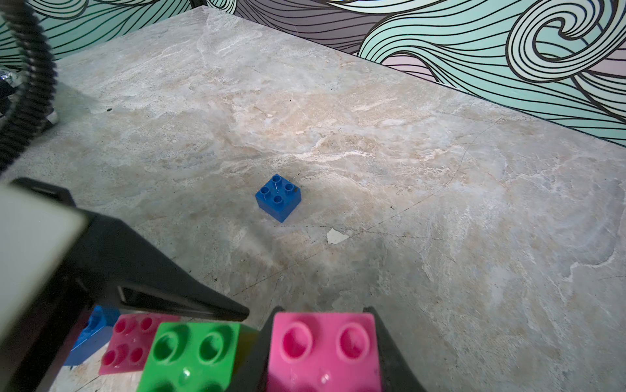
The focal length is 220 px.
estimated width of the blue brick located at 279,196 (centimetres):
3.5
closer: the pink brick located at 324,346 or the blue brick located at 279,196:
pink brick
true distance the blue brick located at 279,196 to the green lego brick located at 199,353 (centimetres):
14.1
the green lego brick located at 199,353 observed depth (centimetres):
7.7
